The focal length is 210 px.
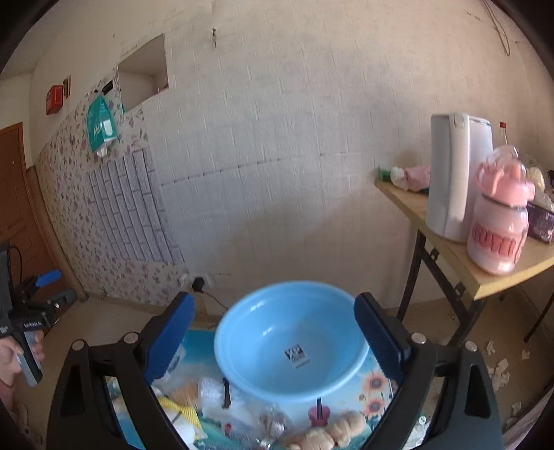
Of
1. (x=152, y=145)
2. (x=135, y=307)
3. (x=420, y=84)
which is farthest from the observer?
(x=135, y=307)

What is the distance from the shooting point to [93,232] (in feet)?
3.45

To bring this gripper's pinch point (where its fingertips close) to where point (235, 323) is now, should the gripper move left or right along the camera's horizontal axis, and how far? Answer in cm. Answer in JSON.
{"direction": "left", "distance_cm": 7.3}

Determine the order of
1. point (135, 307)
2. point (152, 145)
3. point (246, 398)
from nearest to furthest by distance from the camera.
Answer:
point (246, 398) → point (152, 145) → point (135, 307)

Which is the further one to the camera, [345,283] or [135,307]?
[135,307]

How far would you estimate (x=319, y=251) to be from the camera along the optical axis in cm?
85.2

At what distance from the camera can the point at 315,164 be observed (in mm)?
702

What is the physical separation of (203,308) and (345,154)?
3.520 ft

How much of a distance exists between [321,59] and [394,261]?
0.85 m

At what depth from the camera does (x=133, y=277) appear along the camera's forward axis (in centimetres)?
115.0

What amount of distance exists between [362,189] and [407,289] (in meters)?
0.47

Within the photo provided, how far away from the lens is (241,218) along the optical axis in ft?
2.75

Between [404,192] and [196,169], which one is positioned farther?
[196,169]

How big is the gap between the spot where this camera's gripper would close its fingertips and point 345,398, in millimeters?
288

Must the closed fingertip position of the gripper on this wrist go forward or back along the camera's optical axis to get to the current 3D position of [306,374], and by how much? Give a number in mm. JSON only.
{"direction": "forward", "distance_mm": 185}

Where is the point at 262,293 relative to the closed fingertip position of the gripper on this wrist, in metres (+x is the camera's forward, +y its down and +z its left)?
(0.285, 0.083, 0.025)

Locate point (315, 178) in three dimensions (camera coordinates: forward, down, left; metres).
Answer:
(0.724, -0.196, -0.145)

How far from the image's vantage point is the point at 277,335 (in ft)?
1.33

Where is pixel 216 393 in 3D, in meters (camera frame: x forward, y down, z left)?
(0.261, 0.256, 0.093)

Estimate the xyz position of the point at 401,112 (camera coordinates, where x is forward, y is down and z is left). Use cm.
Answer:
(55.6, -42.4, -44.3)

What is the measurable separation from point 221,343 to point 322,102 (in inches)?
28.55

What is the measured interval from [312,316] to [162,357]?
1.266 ft

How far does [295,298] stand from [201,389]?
0.839 feet

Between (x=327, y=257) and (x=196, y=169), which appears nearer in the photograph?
(x=196, y=169)

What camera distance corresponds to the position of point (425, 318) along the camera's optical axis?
868 millimetres

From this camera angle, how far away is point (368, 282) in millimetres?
887

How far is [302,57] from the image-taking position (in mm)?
528
